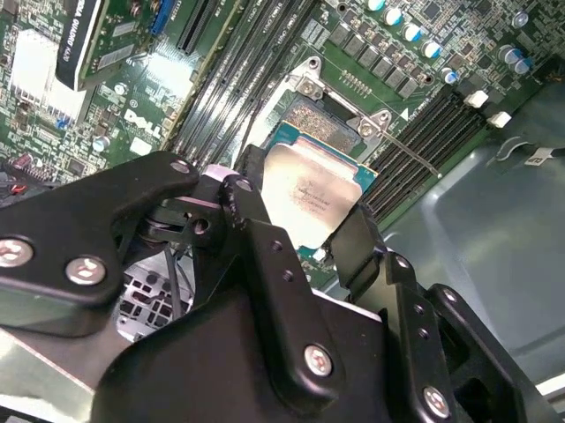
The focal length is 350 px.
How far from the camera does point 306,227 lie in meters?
0.154

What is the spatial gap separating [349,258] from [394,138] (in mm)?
117

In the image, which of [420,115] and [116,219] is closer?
[116,219]

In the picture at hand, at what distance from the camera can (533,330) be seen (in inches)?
5.71

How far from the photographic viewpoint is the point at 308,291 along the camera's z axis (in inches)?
3.04

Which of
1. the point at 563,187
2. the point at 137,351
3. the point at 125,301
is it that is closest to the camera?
the point at 137,351

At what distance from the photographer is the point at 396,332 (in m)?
0.083

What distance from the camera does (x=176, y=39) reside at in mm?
208

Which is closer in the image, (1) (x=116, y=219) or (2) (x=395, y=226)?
(1) (x=116, y=219)

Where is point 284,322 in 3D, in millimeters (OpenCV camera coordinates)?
(1, 21, 65)

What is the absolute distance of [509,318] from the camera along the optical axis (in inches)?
6.22

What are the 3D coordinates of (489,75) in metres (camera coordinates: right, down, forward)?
(0.124, -0.080, 0.207)

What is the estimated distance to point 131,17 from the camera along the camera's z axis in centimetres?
16.2

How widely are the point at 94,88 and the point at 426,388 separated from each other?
0.249 meters

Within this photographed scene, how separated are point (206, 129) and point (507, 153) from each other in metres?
0.190

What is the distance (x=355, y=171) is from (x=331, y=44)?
0.335ft

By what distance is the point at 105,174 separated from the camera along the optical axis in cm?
8.4

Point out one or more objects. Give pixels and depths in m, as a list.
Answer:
- cpu (312, 195): 0.146 m
